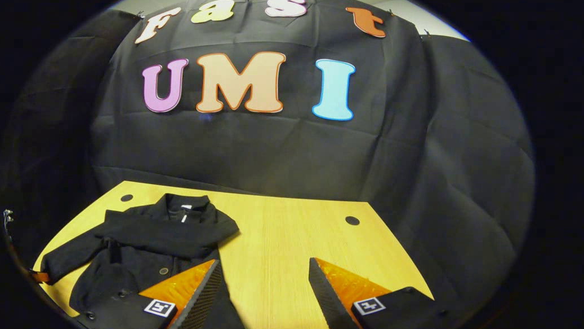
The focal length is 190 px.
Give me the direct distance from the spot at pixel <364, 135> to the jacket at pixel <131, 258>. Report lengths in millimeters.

882 mm.

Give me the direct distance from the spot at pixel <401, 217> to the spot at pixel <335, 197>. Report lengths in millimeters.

416 mm.

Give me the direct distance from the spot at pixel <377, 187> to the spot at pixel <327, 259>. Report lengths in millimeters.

499 mm.

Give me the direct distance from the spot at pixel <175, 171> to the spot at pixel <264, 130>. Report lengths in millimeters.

461 mm.

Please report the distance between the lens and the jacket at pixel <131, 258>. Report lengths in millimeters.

235 mm.

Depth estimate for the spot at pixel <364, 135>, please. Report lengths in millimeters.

721 mm.

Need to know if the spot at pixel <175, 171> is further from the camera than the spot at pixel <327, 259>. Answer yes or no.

Yes.

